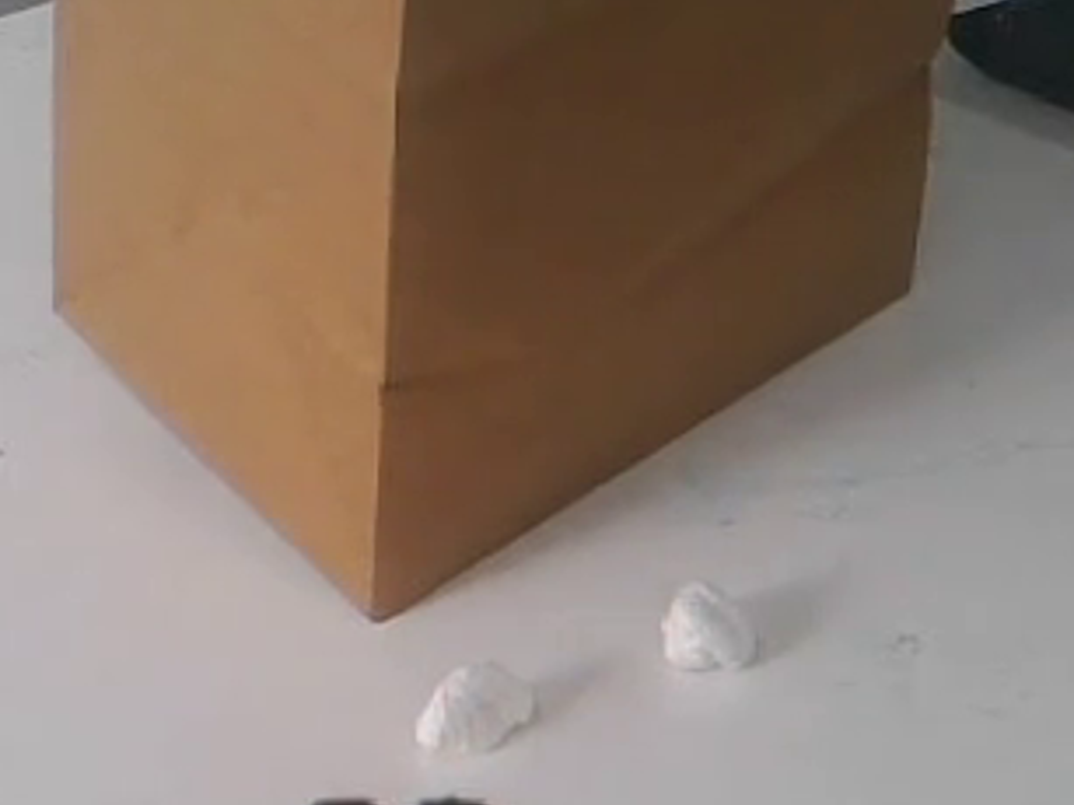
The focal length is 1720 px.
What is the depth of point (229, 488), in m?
0.461
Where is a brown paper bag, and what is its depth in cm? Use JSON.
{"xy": [498, 36], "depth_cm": 34.2}
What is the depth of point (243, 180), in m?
0.387
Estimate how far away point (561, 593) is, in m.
0.413
